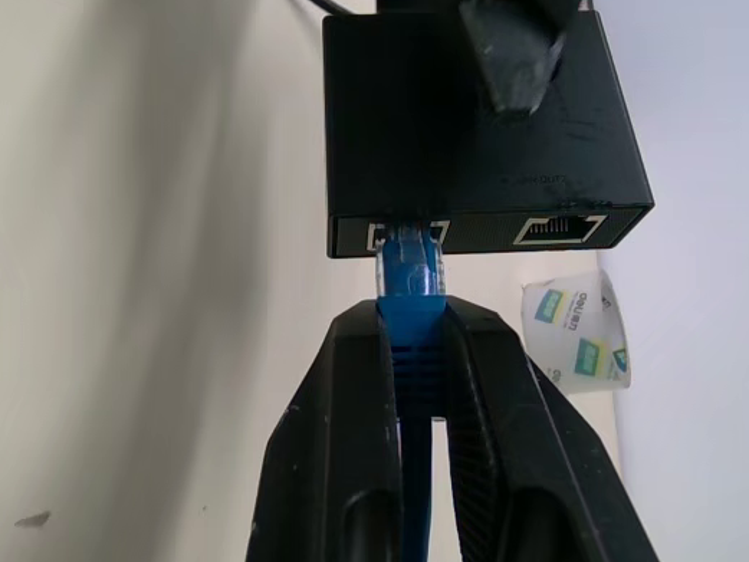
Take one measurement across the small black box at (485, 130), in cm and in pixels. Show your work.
Real size ≈ 5.4 cm
Edges: (327, 136), (630, 126)
Size in pixels = sqrt((630 - 327)^2 + (136 - 126)^2) = 303 px
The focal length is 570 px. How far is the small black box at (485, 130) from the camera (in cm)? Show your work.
Distance = focal length * real size / size in pixels = 570 * 5.4 / 303 = 10.2 cm
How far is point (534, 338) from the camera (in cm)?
42.7
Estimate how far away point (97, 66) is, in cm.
14.5
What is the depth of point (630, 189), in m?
0.10
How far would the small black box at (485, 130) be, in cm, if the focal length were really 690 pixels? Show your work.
Distance = focal length * real size / size in pixels = 690 * 5.4 / 303 = 12.3 cm
